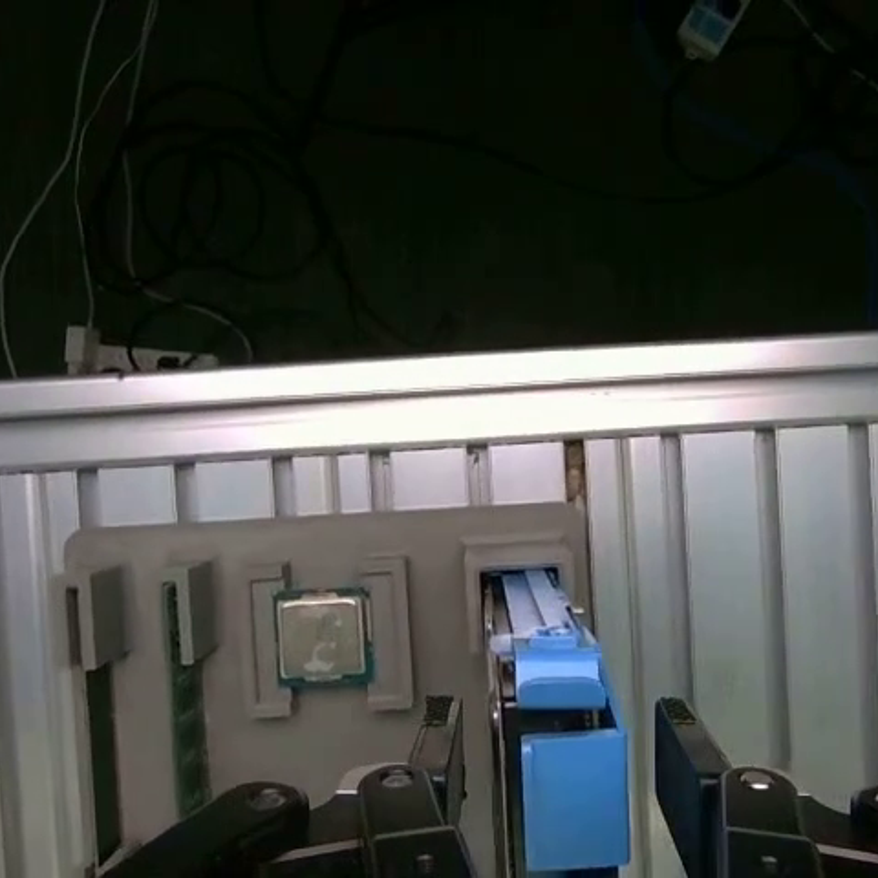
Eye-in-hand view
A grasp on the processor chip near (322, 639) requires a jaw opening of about 3.6 cm.
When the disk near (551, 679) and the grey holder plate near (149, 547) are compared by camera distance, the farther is the grey holder plate.
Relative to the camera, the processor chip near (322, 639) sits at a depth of 27.5 cm.
